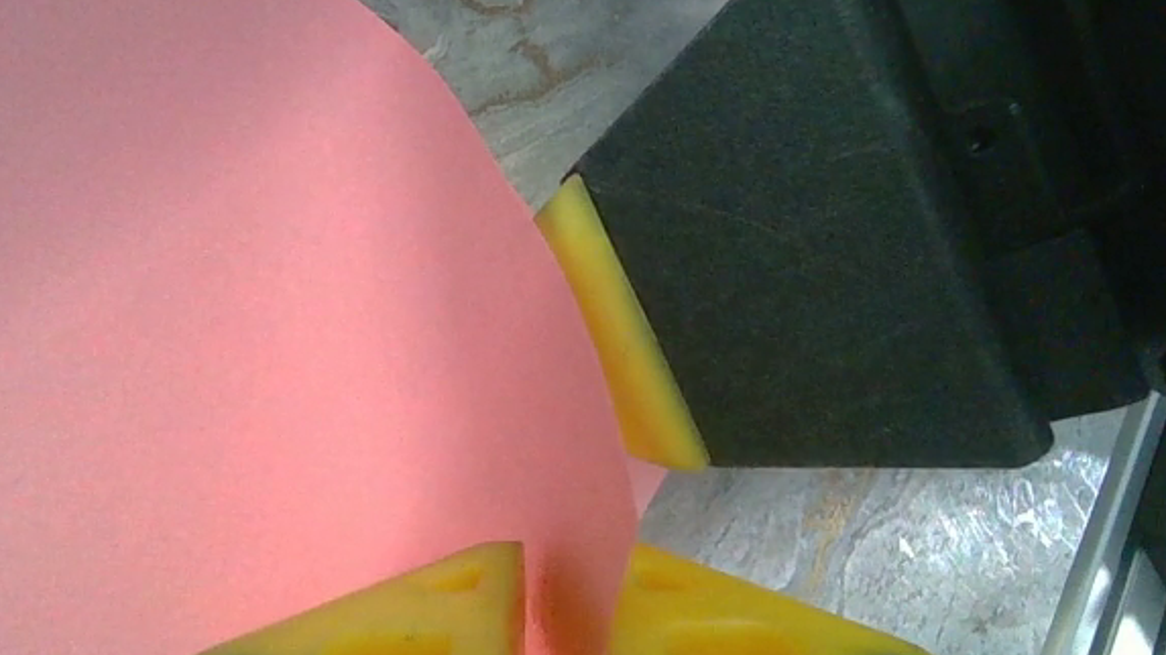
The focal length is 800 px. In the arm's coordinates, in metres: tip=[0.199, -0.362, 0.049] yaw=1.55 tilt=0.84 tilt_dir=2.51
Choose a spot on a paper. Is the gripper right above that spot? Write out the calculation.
Paper: at (237, 352)
Where the gripper would land: (428, 551)
Gap right in the image ~ -0.032 m
Gap up in the image ~ 0.028 m
Image right, in the arm's axes = (cos(yaw), sin(yaw)) = (cos(1.55), sin(1.55)) = (0.021, 1.000)
Image up, in the arm's axes = (-sin(yaw), cos(yaw)) = (-1.000, 0.021)
Move = gap right * image right + gap up * image up = -0.032 * (0.021, 1.000) + 0.028 * (-1.000, 0.021) = (-0.029, -0.031) m
New position = tip + move = (0.199, -0.362) + (-0.029, -0.031) = (0.170, -0.393) m
Distance to move = sqrt((-0.029)**2 + (-0.031)**2) = 0.042 m
Lined up (within 0.02 m)? 0.042 >= 0.02, so no
